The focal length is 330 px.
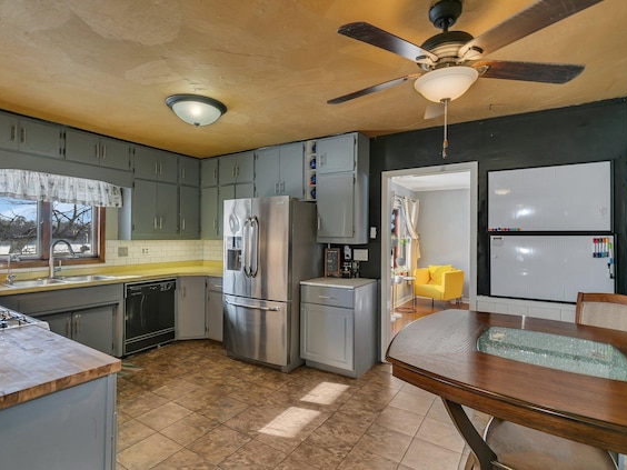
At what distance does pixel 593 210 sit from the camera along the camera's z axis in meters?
2.64

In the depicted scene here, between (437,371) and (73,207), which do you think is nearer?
(437,371)

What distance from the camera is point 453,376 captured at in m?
1.13

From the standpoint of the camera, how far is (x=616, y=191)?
2.57 meters

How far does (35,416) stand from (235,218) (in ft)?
8.92

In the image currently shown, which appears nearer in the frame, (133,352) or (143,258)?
(133,352)

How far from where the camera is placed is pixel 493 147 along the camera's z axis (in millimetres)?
3037

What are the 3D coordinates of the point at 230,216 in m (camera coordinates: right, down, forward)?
(-0.93, -0.21, 3.76)

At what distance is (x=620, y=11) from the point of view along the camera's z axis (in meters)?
1.54

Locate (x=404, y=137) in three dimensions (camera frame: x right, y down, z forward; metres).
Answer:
(0.96, -1.04, 3.50)

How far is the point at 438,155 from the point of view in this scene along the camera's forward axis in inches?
130

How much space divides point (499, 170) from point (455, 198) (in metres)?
4.38

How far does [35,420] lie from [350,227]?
9.25 feet

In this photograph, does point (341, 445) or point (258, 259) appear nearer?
point (341, 445)

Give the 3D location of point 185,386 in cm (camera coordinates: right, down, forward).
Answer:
(-115, 136, 301)

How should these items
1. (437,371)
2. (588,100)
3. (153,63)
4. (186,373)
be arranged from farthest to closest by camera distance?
(186,373)
(588,100)
(153,63)
(437,371)

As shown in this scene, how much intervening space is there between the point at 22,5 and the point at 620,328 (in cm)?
347

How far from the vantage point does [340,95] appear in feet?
8.32

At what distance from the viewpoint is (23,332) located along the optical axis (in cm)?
161

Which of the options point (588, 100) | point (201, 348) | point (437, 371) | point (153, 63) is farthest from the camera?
point (201, 348)

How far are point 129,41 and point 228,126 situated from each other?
150cm

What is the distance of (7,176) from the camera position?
312 centimetres

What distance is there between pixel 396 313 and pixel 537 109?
396cm
